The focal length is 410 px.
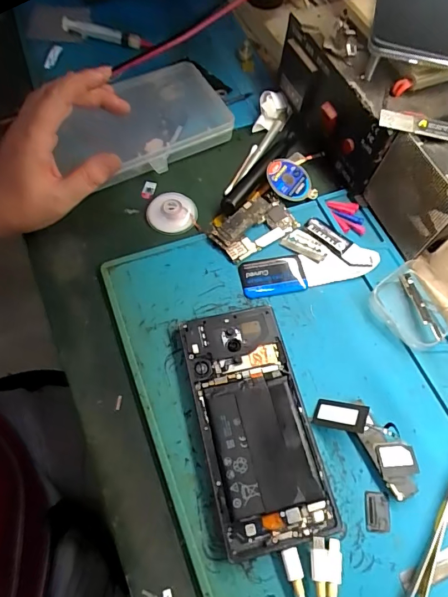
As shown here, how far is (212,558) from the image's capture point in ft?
0.848

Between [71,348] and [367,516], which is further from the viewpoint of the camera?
[71,348]

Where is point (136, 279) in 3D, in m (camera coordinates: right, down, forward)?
(-0.073, -0.015, 0.344)

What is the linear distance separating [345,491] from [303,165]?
0.927ft

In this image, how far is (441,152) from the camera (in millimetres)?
307

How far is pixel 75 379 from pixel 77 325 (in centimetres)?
4.3

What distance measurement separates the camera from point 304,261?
35.4cm

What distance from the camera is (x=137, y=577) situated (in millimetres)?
253

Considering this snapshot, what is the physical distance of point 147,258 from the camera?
1.160ft

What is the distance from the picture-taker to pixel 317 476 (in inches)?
10.80

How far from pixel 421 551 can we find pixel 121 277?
28.8 centimetres

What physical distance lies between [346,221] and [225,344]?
166 mm

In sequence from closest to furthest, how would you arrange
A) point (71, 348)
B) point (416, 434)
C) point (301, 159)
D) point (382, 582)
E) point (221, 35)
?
point (382, 582)
point (416, 434)
point (71, 348)
point (301, 159)
point (221, 35)

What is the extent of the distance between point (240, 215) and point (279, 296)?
0.266 ft

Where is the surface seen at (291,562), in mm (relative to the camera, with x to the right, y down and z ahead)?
(42, 163, 254)

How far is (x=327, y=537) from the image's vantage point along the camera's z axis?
26.1 cm

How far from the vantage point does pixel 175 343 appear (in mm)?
320

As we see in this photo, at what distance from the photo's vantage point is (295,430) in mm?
289

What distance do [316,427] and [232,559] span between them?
0.331 ft

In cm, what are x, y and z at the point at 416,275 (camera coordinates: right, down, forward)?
(16.2, -1.9, 34.9)

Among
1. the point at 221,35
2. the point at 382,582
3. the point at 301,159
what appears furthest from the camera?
the point at 221,35

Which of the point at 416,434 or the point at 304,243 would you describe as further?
the point at 304,243
